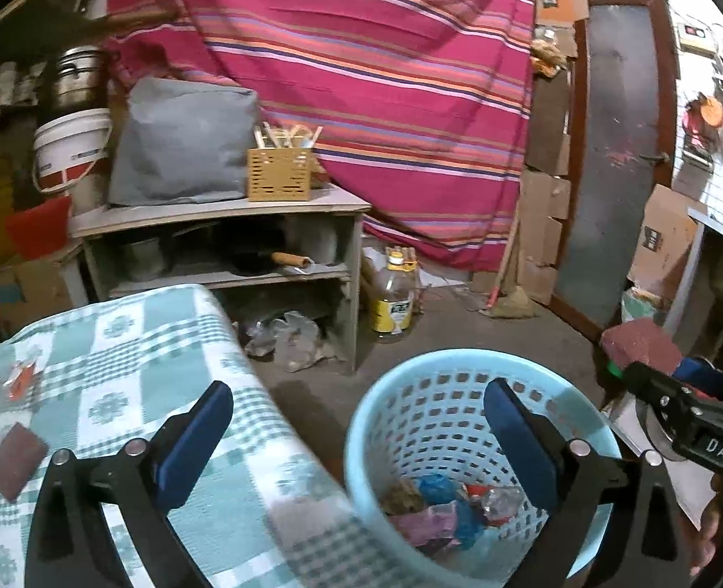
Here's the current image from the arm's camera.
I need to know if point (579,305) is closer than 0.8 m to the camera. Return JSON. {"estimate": false}
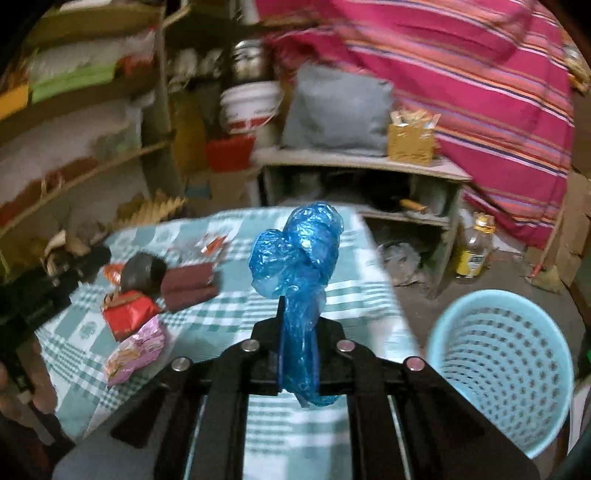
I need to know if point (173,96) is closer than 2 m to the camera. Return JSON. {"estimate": true}
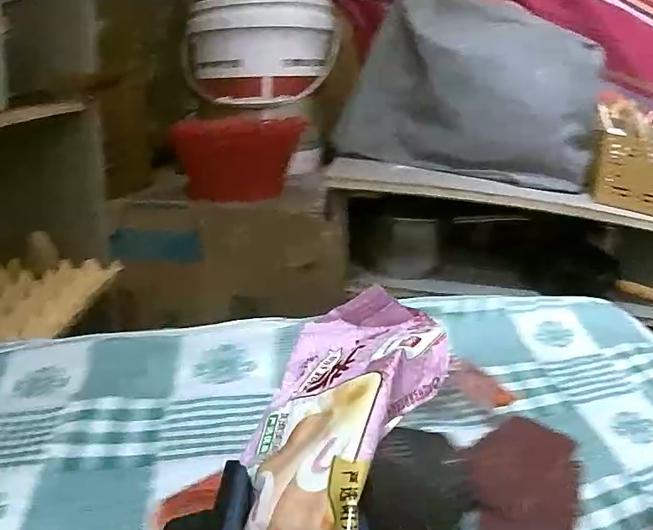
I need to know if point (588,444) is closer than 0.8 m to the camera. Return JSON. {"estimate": true}
